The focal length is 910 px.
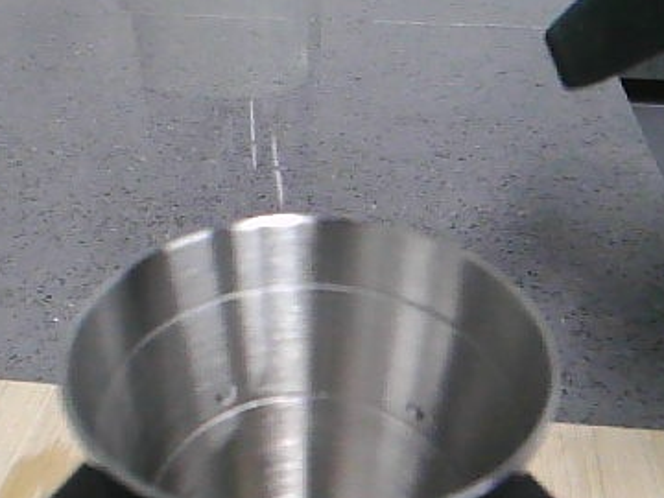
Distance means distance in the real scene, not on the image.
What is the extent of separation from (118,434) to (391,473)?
0.04 m

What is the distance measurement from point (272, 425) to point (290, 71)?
0.54 meters

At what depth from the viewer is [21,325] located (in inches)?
14.97

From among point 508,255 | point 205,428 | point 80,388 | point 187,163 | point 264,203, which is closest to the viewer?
point 80,388

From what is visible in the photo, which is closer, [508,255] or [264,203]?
[508,255]

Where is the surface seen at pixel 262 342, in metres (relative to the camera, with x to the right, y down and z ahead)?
(-0.008, 0.011, 0.111)

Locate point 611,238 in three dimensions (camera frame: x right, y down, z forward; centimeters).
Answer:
(13.6, -0.5, 45.0)

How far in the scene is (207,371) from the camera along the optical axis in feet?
0.36

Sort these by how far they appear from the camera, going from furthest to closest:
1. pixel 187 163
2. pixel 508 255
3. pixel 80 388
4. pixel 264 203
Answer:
1. pixel 187 163
2. pixel 264 203
3. pixel 508 255
4. pixel 80 388

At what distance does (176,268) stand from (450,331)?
32 mm

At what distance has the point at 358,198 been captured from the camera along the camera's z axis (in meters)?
0.48

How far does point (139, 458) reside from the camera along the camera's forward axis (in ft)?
0.32

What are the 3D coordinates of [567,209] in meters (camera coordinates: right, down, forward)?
(0.121, -0.021, 0.474)

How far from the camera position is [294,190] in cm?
48.6

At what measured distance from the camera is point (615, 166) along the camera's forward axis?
1.692ft

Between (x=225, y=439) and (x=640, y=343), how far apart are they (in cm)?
30.2

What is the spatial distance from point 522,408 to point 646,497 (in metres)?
0.22

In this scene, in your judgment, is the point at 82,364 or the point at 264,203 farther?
the point at 264,203

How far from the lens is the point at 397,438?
4.52 inches

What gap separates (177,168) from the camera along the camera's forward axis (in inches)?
19.82

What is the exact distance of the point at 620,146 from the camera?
0.54 meters

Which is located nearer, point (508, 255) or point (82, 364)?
point (82, 364)
